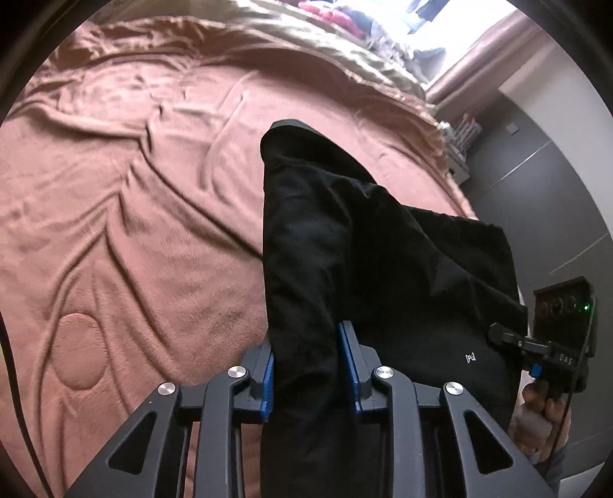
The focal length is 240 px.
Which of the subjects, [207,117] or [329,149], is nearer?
[329,149]

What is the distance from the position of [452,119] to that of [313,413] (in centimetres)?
181.7

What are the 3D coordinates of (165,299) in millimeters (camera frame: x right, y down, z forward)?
(-98, 24, 139)

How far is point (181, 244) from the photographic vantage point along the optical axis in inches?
6.45

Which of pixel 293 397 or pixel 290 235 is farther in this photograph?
pixel 290 235

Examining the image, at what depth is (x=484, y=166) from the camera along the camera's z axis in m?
1.205

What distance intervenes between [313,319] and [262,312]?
8.0 cm

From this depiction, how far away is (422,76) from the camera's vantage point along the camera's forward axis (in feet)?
3.865

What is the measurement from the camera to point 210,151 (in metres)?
0.221

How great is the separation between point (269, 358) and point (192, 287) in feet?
0.309

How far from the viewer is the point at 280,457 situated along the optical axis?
3.07 inches

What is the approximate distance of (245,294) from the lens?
17.2 centimetres

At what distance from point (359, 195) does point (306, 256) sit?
0.056 metres

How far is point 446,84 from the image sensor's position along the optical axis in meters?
0.978

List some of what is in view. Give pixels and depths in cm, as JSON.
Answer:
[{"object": "pink blanket", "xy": [134, 192], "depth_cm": 15.9}]

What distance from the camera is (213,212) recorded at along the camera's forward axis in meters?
0.187

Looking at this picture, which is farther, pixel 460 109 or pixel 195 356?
pixel 460 109

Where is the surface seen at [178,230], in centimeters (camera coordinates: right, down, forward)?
(-10.4, -2.8, 16.7)
